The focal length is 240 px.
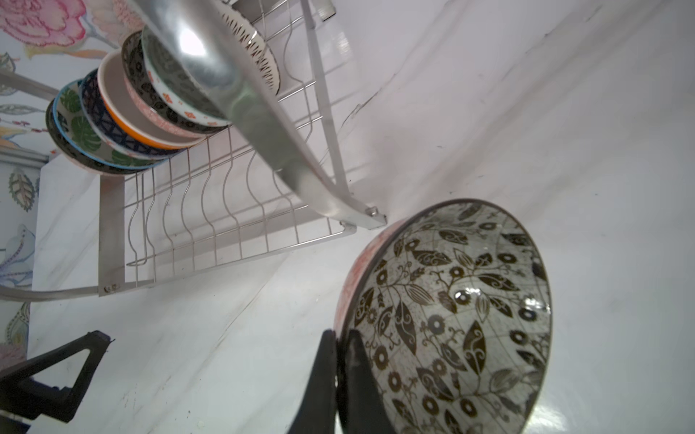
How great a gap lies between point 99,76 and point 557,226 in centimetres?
45.0

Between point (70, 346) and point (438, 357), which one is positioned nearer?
point (438, 357)

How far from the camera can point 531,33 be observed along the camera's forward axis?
224 millimetres

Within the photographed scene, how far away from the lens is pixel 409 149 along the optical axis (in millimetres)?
255

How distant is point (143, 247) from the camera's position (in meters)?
0.410

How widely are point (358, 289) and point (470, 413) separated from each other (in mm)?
102

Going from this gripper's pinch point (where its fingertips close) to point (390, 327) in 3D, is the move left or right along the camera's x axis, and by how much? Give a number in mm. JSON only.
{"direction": "right", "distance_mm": 32}

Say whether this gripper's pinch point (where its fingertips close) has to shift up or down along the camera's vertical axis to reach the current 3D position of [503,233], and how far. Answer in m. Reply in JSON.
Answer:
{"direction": "up", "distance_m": 0.037}

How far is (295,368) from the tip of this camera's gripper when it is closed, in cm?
22.3

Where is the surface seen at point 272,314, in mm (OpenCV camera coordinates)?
(-81, 125, 296)

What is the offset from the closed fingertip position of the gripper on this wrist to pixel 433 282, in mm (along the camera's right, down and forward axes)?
(61, -5, 58)

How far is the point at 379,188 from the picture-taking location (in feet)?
0.859

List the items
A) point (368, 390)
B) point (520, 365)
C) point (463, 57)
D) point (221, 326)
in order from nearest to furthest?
point (368, 390) < point (520, 365) < point (463, 57) < point (221, 326)

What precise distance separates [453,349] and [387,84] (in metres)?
0.246

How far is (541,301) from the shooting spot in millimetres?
120

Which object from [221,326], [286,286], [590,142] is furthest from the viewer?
[221,326]

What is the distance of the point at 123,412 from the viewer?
376mm

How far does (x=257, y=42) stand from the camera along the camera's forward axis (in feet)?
0.977

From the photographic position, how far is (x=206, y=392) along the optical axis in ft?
1.047

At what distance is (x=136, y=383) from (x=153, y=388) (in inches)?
1.66

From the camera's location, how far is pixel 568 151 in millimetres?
203

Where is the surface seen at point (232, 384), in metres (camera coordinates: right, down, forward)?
(-0.132, 0.212, 0.304)

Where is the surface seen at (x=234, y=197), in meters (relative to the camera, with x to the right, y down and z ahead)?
(-0.146, -0.010, 0.343)

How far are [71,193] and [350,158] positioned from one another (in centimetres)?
65.8

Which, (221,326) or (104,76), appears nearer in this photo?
(104,76)

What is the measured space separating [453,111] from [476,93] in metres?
0.025

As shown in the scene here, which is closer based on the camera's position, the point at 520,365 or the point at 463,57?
the point at 520,365
